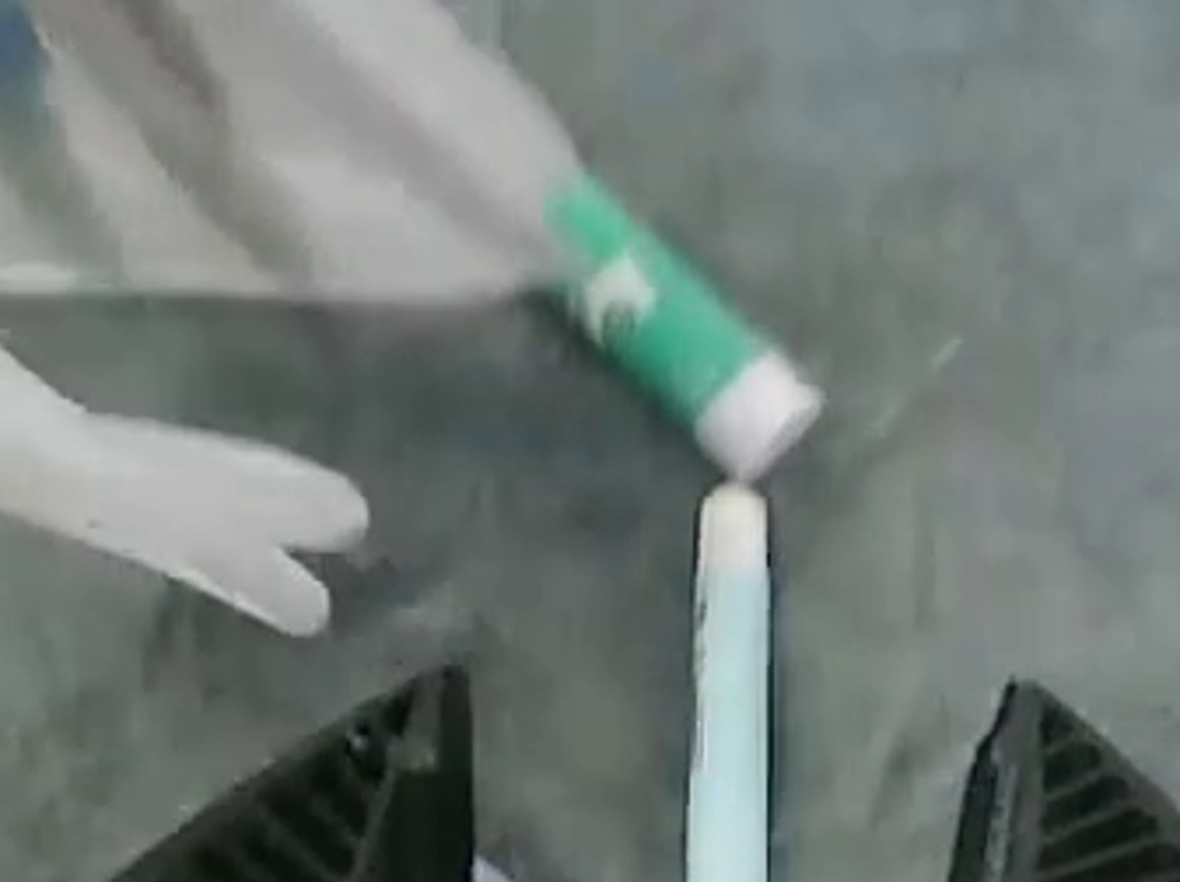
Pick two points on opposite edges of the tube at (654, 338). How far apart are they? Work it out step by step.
Actual size ≈ 2.2 cm
Edge pixels: (621, 373), (709, 282)
Apparent size = √((709 − 621)² + (373 − 282)²) = 127 px
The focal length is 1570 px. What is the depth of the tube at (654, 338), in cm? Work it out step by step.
Distance from the camera = focal length × actual size ÷ apparent size = 1570 × 2.2 ÷ 127 = 27.2 cm
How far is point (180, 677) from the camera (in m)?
0.26
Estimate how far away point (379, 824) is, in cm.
11.1
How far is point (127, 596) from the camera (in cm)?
26.4
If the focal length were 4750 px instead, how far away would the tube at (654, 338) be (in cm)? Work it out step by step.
Distance from the camera = focal length × actual size ÷ apparent size = 4750 × 2.2 ÷ 127 = 82.3 cm
